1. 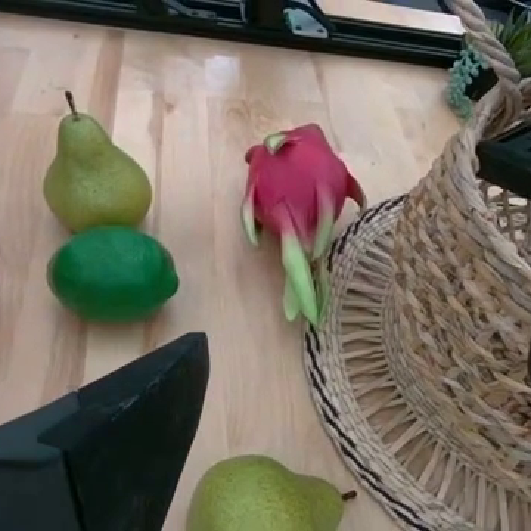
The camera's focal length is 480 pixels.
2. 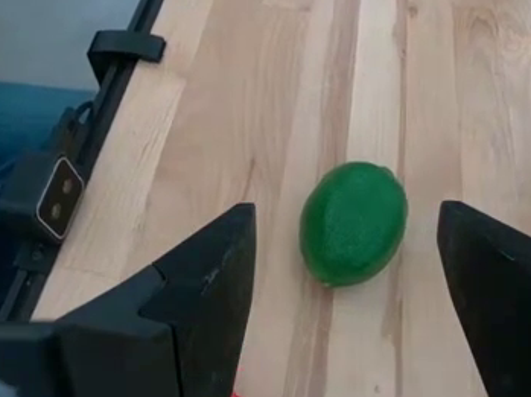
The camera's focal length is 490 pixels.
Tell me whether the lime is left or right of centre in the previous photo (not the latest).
left
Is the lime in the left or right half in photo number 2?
right
